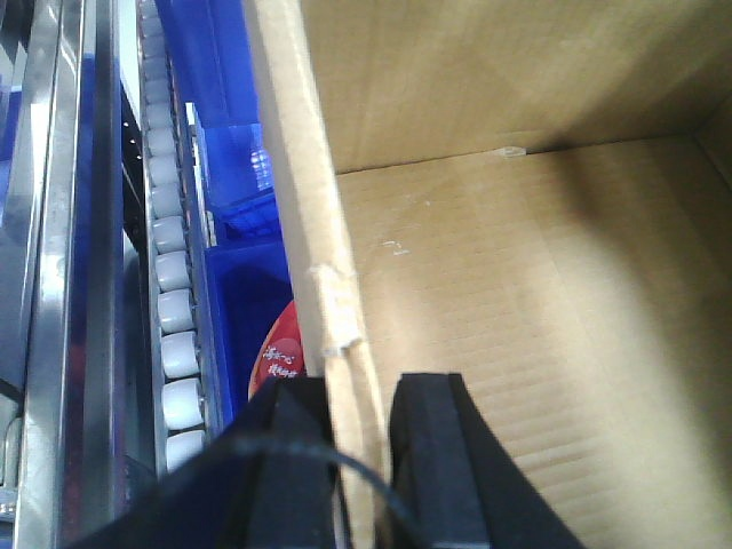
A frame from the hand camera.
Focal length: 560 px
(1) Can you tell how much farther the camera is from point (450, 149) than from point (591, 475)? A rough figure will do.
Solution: around 62mm
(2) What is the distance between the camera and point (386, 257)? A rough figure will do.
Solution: around 326mm
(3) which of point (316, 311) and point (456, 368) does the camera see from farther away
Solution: point (456, 368)
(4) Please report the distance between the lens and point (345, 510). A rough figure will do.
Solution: around 90mm
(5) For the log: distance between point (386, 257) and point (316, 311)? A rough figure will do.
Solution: around 228mm
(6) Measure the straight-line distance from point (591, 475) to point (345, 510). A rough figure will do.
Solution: around 242mm
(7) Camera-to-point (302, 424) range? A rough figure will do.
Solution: around 93mm
